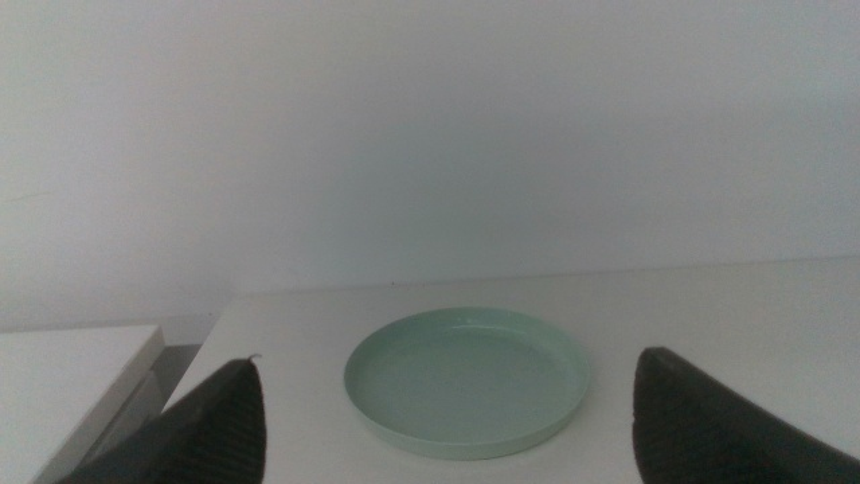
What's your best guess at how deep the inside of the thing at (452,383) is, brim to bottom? 14 mm.
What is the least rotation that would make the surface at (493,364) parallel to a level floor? 1°.
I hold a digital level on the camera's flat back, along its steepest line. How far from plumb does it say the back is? 20°.
